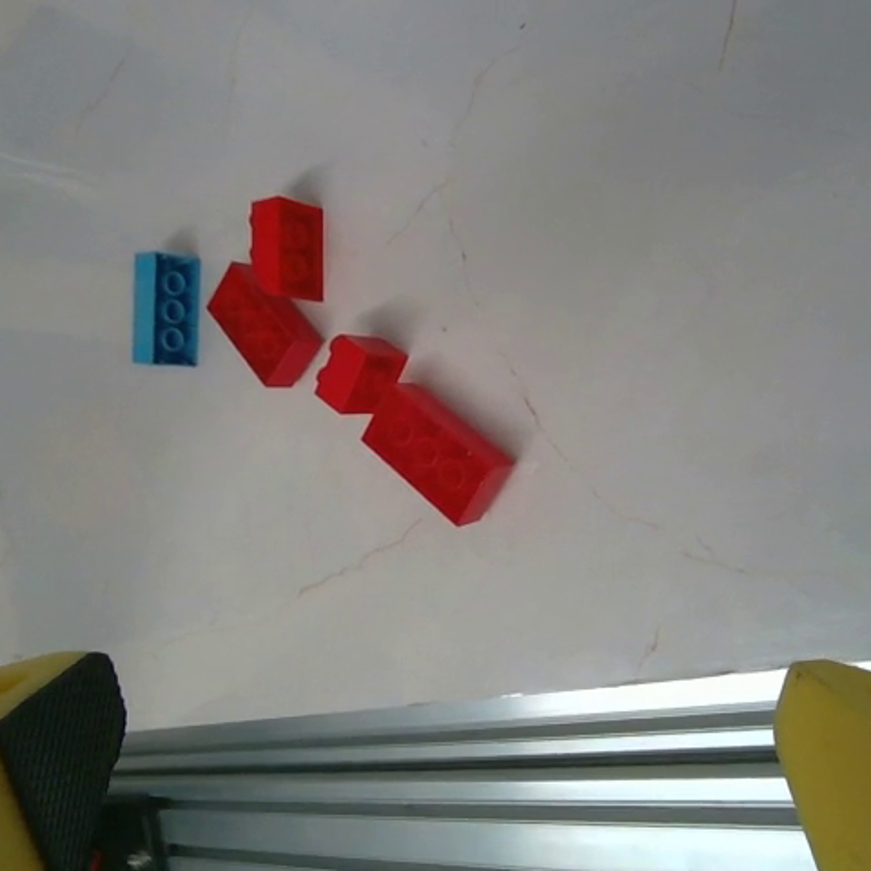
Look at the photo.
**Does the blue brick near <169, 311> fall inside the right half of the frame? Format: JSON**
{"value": "no"}

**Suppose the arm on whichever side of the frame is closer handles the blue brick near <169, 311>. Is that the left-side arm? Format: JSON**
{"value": "yes"}

